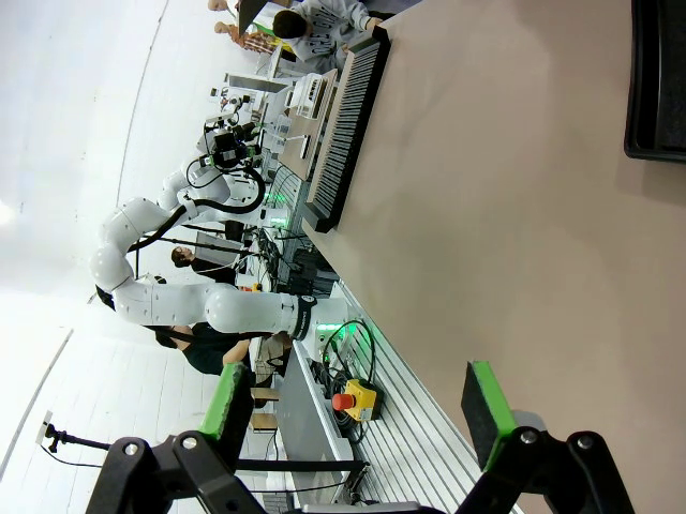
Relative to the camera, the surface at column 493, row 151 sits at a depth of 40.9cm.
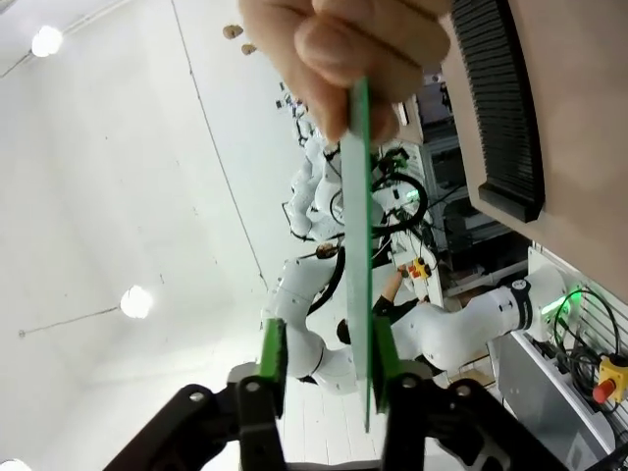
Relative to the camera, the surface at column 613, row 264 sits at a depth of 37.2cm.
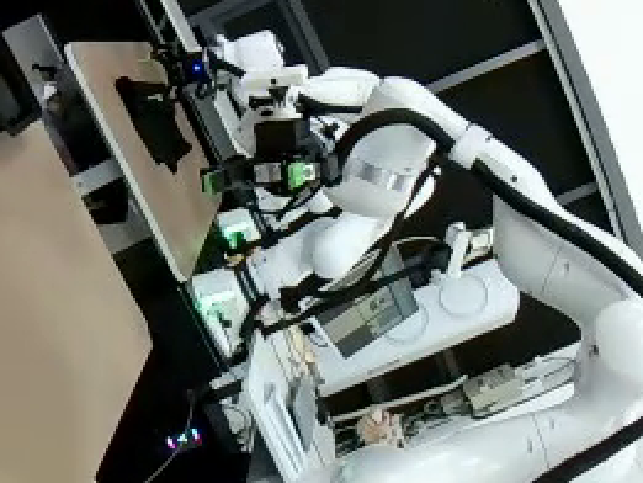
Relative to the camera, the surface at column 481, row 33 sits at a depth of 496.3cm.
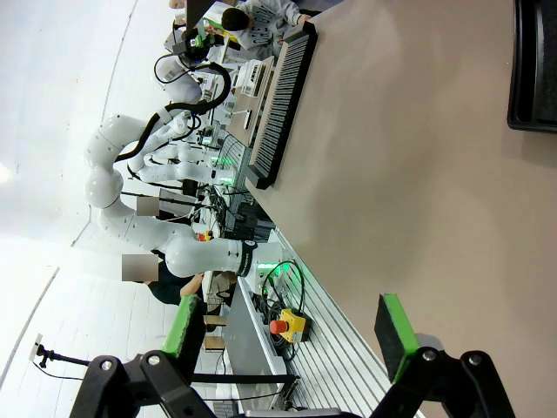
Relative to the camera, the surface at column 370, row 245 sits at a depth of 43.7cm.
